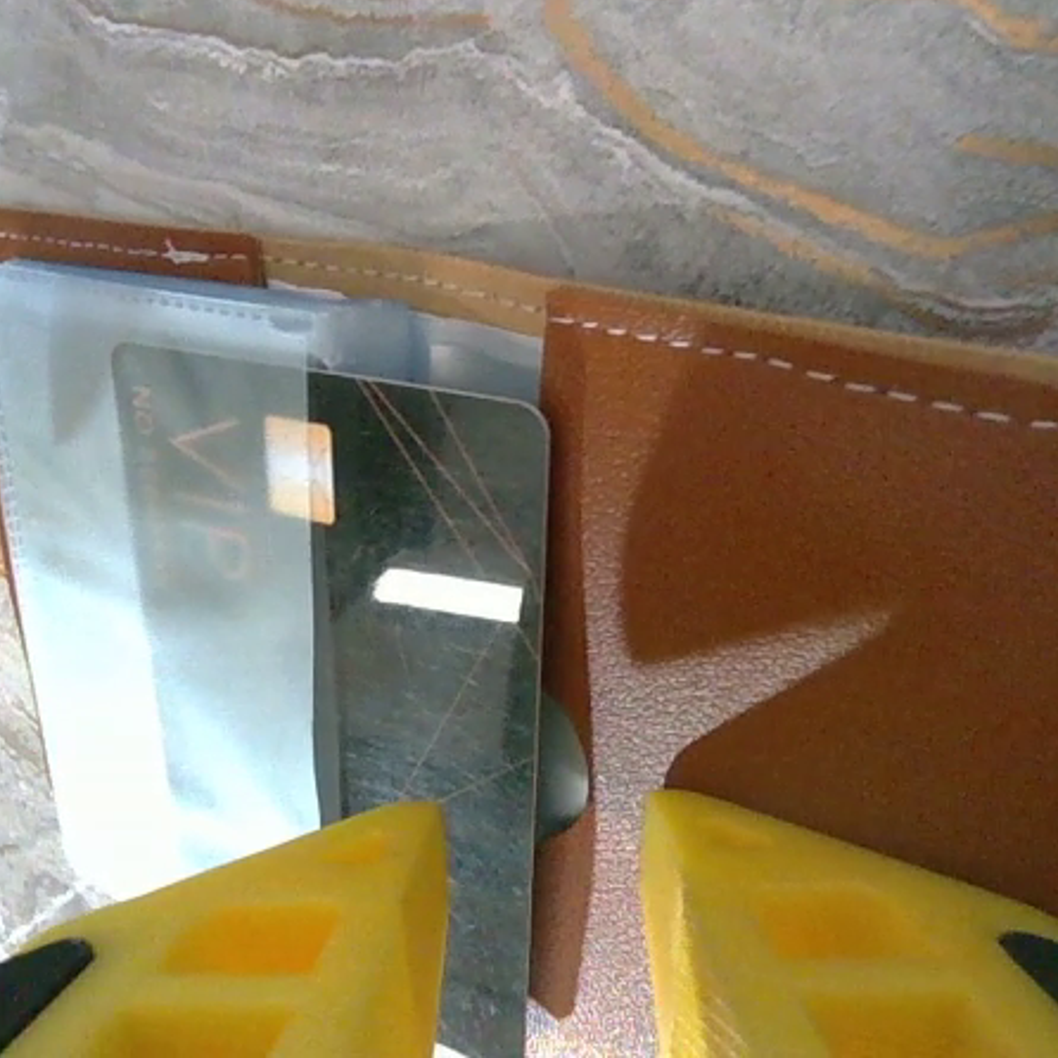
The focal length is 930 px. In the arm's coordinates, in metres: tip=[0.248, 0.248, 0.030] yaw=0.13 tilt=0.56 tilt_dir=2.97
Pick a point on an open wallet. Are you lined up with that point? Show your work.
Open wallet: at (912, 584)
Spot straight below the gripper: (569, 814)
Offset right in the picture: about 0.031 m
Offset up in the picture: about 0.031 m
Picture right, in the arm's axes = (cos(yaw), sin(yaw)) = (cos(0.13), sin(0.13)) = (0.992, 0.130)
Picture up, in the arm's axes = (-sin(yaw), cos(yaw)) = (-0.130, 0.992)
Move = offset right * picture right + offset up * picture up = 0.031 * (0.992, 0.130) + 0.031 * (-0.130, 0.992) = (0.027, 0.035) m
New position = tip + move = (0.248, 0.248) + (0.027, 0.035) = (0.275, 0.283) m
Length of the move = sqrt(0.027^2 + 0.035^2) = 0.044 m
Lined up (within 0.02 m)? 0.044 >= 0.02, so no
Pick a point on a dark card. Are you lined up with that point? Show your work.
Dark card: at (440, 563)
Spot straight below the gripper: (569, 814)
Offset right in the picture: about -0.012 m
Offset up in the picture: about 0.027 m
Picture right, in the arm's axes = (cos(yaw), sin(yaw)) = (cos(0.13), sin(0.13)) = (0.992, 0.130)
Picture up, in the arm's axes = (-sin(yaw), cos(yaw)) = (-0.130, 0.992)
Move = offset right * picture right + offset up * picture up = -0.012 * (0.992, 0.130) + 0.027 * (-0.130, 0.992) = (-0.015, 0.025) m
New position = tip + move = (0.248, 0.248) + (-0.015, 0.025) = (0.233, 0.273) m
Length of the move = sqrt((-0.015)^2 + 0.025^2) = 0.029 m
Lined up (within 0.02 m)? 0.029 >= 0.02, so no
